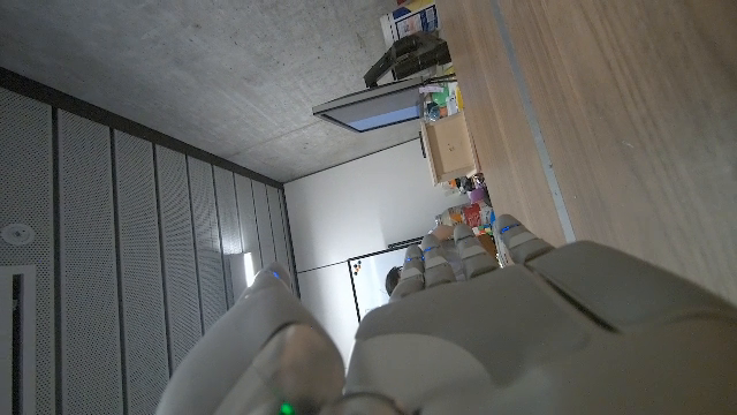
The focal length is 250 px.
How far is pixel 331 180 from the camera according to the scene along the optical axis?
2.48m

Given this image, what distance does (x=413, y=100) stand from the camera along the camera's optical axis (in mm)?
956

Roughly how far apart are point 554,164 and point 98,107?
1869 millimetres

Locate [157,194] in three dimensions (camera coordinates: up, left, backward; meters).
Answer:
(0.134, 1.186, -1.423)

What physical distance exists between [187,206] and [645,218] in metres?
1.92

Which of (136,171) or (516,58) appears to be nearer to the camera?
(516,58)

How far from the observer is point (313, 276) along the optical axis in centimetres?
242.4

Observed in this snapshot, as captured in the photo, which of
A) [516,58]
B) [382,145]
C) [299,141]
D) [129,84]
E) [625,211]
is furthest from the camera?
[382,145]

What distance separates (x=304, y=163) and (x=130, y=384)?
170.1 cm

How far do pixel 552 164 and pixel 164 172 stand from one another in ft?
6.10

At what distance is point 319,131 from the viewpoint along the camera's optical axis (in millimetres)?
1885

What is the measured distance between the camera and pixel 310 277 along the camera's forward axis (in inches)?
95.68

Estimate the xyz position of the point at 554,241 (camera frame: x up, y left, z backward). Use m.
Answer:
(-0.021, -0.201, -0.278)

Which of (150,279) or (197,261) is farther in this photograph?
(197,261)

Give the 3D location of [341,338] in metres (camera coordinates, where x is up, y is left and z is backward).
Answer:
(-0.975, 0.255, -2.296)

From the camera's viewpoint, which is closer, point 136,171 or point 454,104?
point 454,104

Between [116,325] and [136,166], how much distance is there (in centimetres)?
73.5

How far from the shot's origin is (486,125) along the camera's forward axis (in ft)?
1.38

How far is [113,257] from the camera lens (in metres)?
1.17

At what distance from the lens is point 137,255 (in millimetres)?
1266

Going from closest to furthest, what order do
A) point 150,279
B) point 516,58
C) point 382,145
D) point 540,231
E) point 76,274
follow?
1. point 516,58
2. point 540,231
3. point 76,274
4. point 150,279
5. point 382,145

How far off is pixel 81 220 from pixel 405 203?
1978 millimetres

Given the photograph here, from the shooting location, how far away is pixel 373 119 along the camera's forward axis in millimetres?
1138
